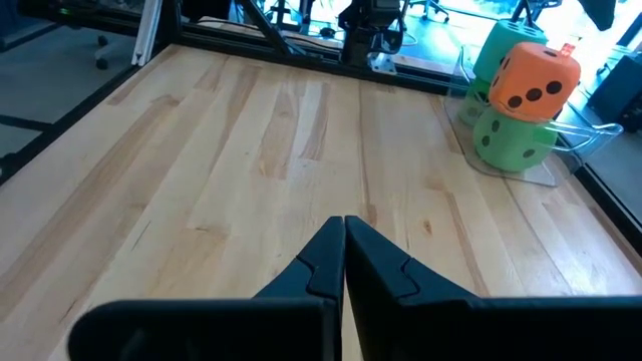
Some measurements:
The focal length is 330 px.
Could the gripper sweep through the whole right half of the photo and hit the green die at (514, 141)?
Answer:
yes
Splitting the image down the middle, would the left piece hold less or more of the green die at (514, 141) than the right piece?
Answer:
less
